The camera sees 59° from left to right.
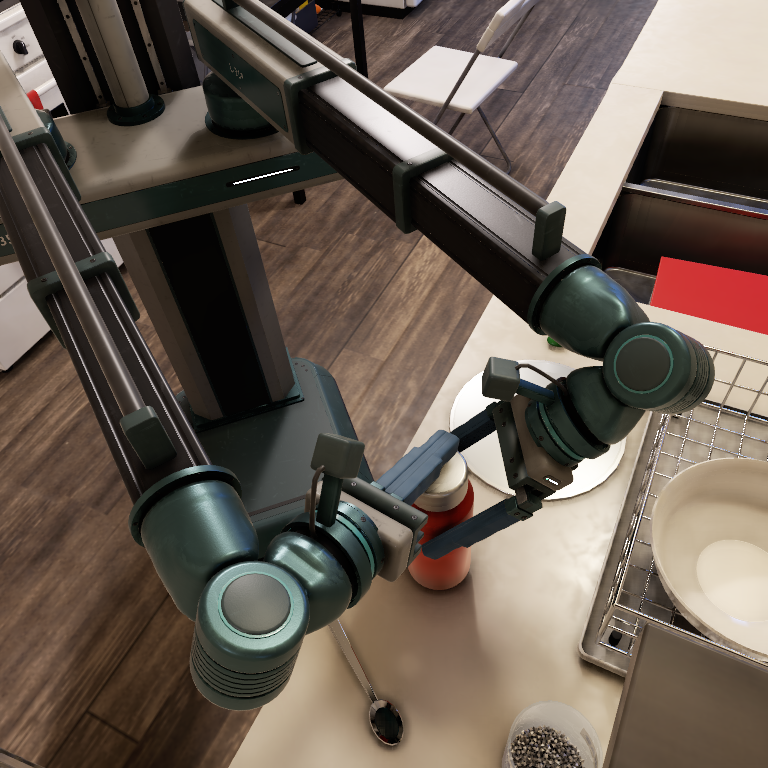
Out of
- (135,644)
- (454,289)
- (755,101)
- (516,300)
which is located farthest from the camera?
(454,289)

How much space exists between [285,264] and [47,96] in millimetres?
906

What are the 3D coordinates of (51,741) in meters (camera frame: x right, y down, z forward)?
(-0.737, 0.792, 1.495)

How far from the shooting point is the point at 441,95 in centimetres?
232.1

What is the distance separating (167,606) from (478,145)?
223.5 centimetres

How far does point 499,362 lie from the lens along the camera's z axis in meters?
0.508

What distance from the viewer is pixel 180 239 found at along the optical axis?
4.246 feet

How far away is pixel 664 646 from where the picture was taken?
23.5 cm

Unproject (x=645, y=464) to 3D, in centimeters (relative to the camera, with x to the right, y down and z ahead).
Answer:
(30.3, 9.3, 78.1)

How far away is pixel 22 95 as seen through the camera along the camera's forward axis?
0.782 m

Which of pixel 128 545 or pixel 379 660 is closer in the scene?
pixel 379 660

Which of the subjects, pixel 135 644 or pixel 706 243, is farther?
pixel 135 644

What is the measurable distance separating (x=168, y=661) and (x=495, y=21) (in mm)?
1938

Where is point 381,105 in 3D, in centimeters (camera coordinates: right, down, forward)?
(-0.2, -27.5, 66.5)

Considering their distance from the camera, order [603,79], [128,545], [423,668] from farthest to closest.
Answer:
1. [603,79]
2. [128,545]
3. [423,668]

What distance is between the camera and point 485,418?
2.005 ft

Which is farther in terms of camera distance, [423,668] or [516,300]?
[423,668]

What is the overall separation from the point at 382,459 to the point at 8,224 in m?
1.379

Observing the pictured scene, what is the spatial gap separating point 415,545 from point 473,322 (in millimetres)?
1797

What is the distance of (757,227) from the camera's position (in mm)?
1115

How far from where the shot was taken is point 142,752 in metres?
1.467

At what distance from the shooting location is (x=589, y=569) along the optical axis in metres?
0.707

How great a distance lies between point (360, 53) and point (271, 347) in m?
1.815
